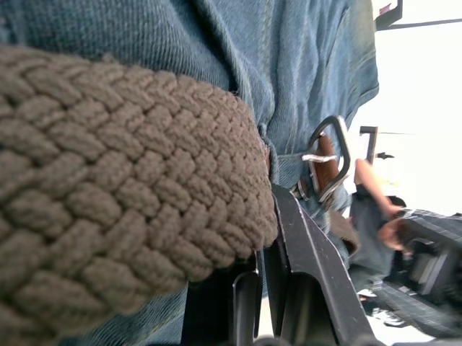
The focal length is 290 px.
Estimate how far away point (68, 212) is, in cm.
4.8
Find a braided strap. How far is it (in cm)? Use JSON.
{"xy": [135, 189], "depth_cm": 5.2}
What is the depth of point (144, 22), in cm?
6.5
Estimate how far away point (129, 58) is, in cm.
6.6
